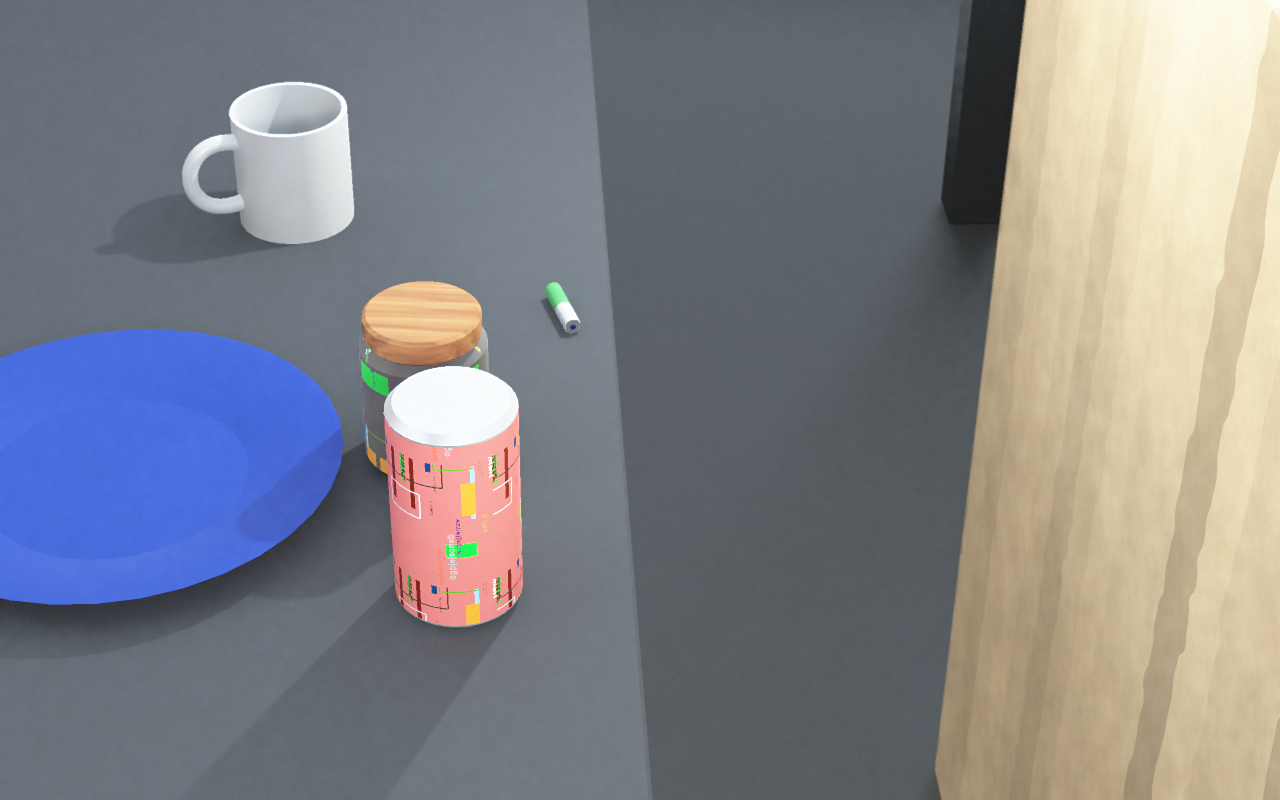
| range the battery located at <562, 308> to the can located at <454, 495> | 0.30 m |
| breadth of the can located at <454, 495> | 0.06 m |
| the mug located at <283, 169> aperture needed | 0.11 m |
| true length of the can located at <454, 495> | 0.13 m |
